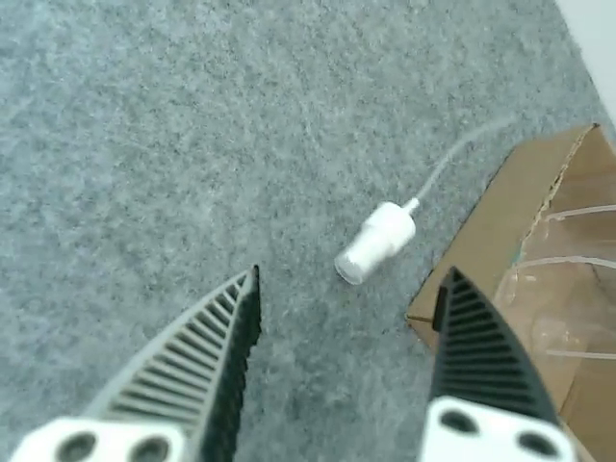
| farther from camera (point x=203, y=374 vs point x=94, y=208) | Point x=94, y=208 |
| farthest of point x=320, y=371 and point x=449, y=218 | Point x=449, y=218 |
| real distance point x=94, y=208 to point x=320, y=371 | 12.0 centimetres |
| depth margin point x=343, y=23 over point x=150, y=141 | 5.1 centimetres |
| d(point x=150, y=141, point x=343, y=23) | 12.2 centimetres |
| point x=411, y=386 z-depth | 22.7 centimetres |
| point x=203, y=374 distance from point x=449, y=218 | 19.7 centimetres |
